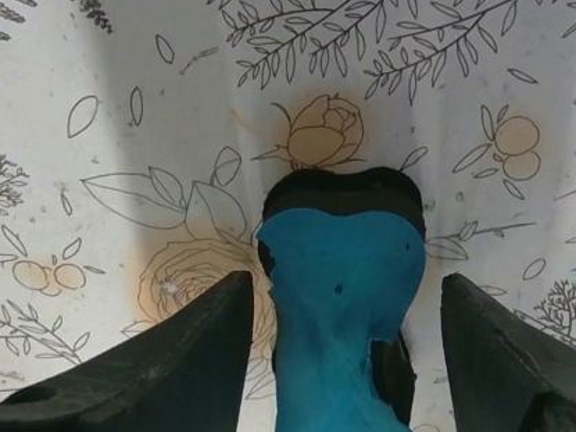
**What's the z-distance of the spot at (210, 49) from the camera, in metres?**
Close to 0.133 metres.

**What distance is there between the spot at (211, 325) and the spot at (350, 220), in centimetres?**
~3.9 centimetres

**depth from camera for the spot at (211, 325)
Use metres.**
The spot at (211, 325) sits about 0.107 metres away.

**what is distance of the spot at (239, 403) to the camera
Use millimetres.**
The depth is 126 millimetres.

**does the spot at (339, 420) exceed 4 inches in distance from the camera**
yes

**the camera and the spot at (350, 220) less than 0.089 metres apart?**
no

